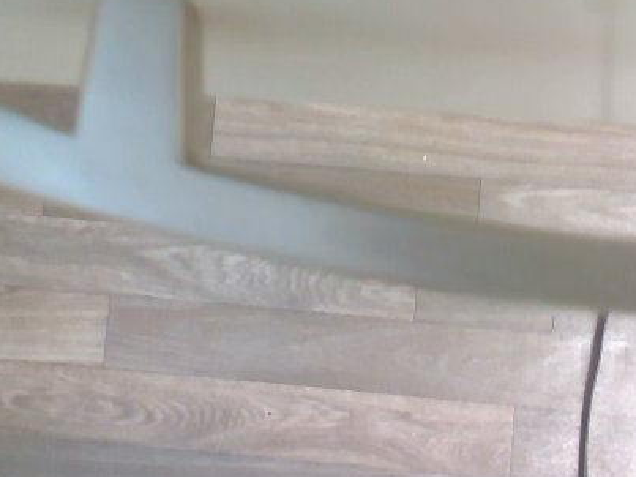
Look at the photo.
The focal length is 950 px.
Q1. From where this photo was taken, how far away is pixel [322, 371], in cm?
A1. 87.1

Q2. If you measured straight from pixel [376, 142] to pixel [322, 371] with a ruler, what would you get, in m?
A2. 0.213

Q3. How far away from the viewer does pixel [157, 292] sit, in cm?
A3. 88.1

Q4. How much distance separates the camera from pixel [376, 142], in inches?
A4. 34.1

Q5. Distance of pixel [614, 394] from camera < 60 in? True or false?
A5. true

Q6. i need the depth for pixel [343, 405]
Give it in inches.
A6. 34.3

